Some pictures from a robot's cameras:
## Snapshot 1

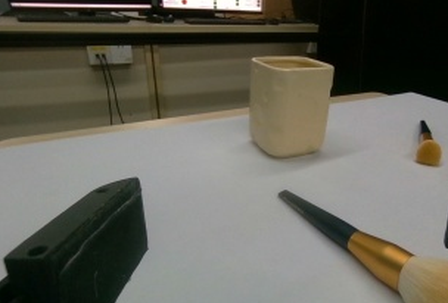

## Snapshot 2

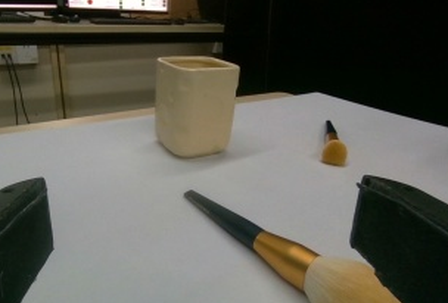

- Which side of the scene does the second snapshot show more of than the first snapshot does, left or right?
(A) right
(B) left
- (A) right
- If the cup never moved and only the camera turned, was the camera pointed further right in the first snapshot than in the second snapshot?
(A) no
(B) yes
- (A) no
